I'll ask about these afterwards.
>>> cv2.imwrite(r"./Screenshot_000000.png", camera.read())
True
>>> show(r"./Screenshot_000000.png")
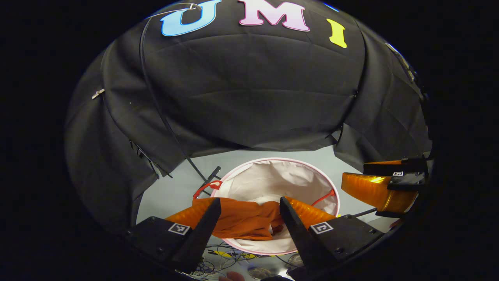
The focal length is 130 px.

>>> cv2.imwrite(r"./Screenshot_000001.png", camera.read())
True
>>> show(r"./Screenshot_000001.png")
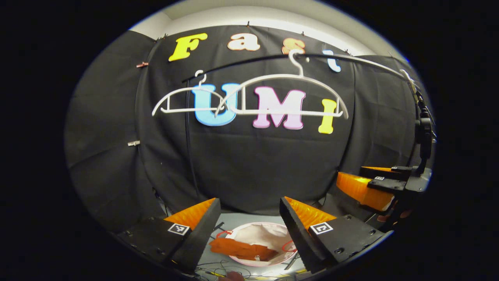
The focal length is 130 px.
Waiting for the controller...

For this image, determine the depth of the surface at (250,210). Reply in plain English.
Around 1.002 m.
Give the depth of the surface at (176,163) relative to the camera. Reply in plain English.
0.820 m or so.
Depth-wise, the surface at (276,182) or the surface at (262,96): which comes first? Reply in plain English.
The closer one is the surface at (262,96).
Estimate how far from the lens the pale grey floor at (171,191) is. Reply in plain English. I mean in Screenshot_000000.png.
Approximately 0.820 m.
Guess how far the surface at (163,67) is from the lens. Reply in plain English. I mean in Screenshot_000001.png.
It's about 0.600 m away.
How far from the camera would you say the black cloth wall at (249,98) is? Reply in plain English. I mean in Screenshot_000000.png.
Maybe 0.587 m.
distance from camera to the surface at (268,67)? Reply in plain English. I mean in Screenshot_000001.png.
Close to 0.710 m.
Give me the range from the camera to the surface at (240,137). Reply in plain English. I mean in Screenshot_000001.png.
Maybe 0.807 m.
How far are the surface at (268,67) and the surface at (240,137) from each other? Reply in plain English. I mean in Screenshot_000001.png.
Just about 0.594 m.
